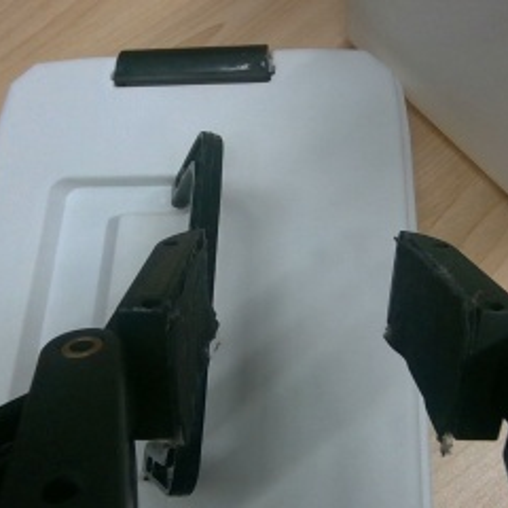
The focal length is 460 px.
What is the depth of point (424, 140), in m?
0.20
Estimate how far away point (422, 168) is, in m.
0.20
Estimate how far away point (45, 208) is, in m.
0.18
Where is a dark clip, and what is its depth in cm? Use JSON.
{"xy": [191, 66], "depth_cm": 19.5}
